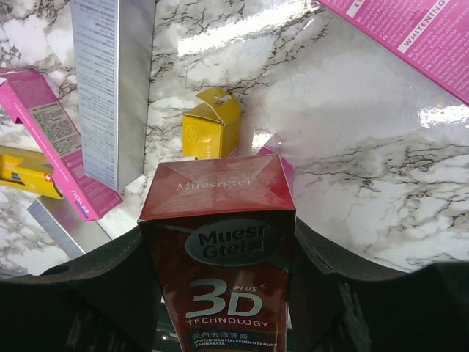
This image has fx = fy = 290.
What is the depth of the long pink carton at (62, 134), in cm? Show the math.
Physical size ~ 4.0 cm
Edge pixels: (41, 149), (74, 126)
Size in the image = sqrt((74 - 41)**2 + (149 - 126)**2) = 40 px
Distance from the camera = focal length * physical size / size in the image = 290 * 4.0 / 40 = 29.0 cm
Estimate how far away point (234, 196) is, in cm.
10.6
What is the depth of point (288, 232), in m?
0.105
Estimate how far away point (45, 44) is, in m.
0.272
